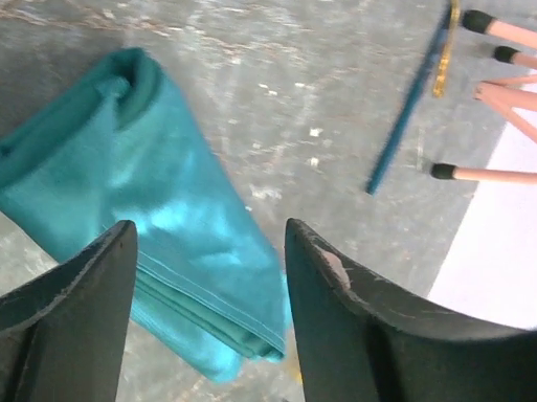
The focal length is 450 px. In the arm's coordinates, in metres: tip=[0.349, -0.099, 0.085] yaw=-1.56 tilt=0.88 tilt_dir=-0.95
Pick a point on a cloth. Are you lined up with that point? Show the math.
Cloth: pixel (107, 161)
Going straight down, the gripper lands at: (115, 178)
Error right in the picture ≈ -0.008 m
Error up in the picture ≈ 0.013 m
Picture right, in the arm's axes = (cos(yaw), sin(yaw)) = (cos(-1.56), sin(-1.56)) = (0.011, -1.000)
Picture up, in the arm's axes = (-sin(yaw), cos(yaw)) = (1.000, 0.011)
Move = error right · picture right + error up · picture up = -0.008 · (0.011, -1.000) + 0.013 · (1.000, 0.011) = (0.013, 0.008) m
New position = tip + move = (0.349, -0.099) + (0.013, 0.008) = (0.362, -0.091) m
Length of the move = √(0.013² + 0.008²) = 0.015 m
Lined up (within 0.02 m)? 0.015 < 0.02, so yes
